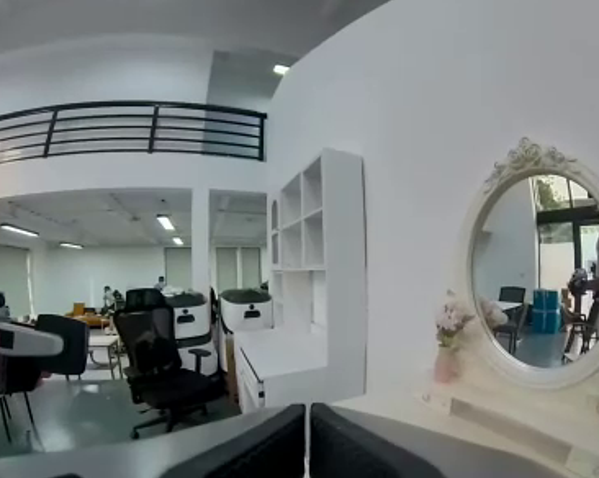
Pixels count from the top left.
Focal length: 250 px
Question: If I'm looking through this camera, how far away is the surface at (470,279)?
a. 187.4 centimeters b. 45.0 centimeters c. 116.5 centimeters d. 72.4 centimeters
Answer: d

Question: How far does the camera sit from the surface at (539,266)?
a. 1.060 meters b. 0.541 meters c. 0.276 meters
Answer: b

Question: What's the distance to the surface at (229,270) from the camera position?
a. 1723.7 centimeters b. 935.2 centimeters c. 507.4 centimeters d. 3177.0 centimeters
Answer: c

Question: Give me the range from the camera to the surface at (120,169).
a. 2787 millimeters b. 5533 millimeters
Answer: a

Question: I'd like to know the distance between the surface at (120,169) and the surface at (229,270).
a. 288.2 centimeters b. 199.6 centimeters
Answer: a

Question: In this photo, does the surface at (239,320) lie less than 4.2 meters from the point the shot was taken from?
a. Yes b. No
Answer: a

